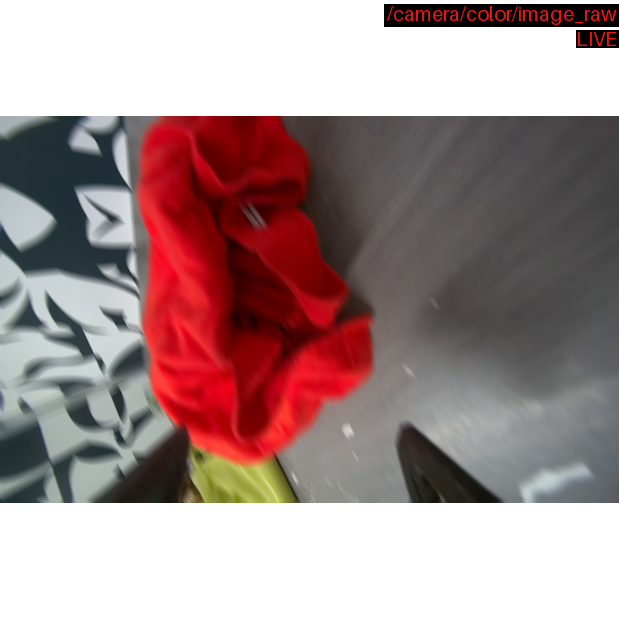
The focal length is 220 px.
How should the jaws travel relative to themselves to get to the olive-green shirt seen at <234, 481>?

left: 8.8 centimetres / down: 26.6 centimetres / forward: 11.9 centimetres

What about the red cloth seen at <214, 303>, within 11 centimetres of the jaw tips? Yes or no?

yes

